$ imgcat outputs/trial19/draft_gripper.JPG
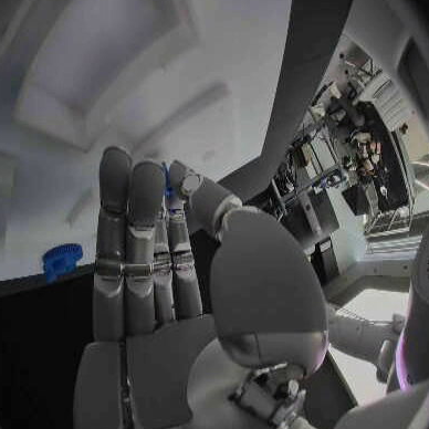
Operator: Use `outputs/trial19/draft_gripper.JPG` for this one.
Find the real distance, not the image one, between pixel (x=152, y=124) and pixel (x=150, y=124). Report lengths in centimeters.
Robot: 0.1 cm.
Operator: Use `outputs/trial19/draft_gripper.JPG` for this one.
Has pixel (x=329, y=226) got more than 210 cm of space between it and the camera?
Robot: Nope.
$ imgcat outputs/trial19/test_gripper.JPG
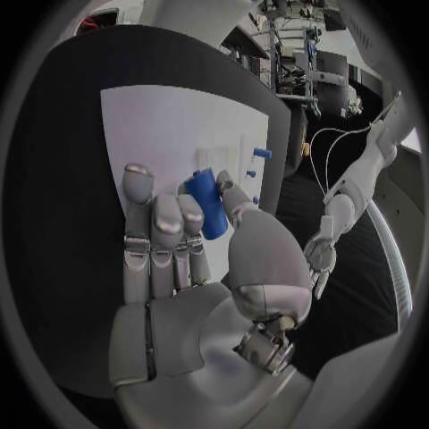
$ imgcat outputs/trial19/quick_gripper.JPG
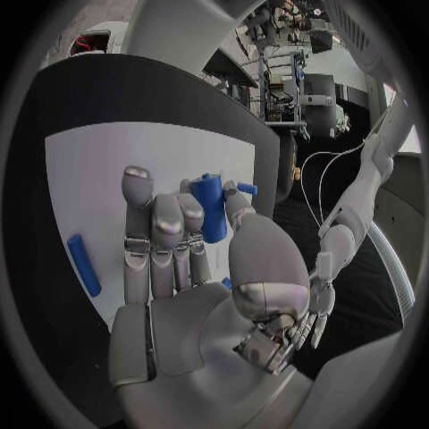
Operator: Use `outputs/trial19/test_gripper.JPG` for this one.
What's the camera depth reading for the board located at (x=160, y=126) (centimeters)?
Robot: 11.2 cm.
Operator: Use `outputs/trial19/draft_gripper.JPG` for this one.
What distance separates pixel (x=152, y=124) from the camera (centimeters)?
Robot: 8.8 cm.
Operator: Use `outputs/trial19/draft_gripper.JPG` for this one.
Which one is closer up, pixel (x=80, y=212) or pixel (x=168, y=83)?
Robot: Pixel (x=168, y=83).
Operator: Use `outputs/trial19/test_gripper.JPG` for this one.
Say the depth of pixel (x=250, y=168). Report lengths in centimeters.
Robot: 28.3 cm.
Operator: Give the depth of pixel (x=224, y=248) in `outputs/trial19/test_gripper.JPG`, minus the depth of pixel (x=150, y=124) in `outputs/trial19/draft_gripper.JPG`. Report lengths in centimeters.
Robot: 21.8 cm.
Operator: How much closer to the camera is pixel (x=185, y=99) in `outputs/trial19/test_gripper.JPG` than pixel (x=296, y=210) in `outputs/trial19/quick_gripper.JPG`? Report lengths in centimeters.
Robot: 222.6 cm.
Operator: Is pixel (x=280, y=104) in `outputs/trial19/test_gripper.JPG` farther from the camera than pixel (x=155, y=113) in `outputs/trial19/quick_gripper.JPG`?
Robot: Yep.
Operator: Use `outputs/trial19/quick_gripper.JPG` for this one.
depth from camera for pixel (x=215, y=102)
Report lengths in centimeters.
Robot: 16.4 cm.
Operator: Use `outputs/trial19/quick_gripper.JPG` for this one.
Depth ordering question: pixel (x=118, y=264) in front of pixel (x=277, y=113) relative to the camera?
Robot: Yep.
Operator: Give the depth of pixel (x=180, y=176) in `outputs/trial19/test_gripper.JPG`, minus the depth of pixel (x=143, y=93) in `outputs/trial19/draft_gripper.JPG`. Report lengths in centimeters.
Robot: 8.5 cm.
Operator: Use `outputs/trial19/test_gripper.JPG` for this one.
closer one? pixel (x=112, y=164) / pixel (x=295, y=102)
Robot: Pixel (x=112, y=164).
